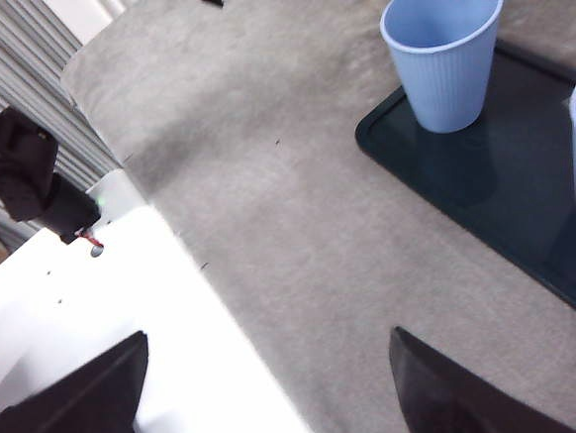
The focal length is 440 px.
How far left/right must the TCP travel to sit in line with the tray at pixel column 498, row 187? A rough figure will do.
7 inches right.
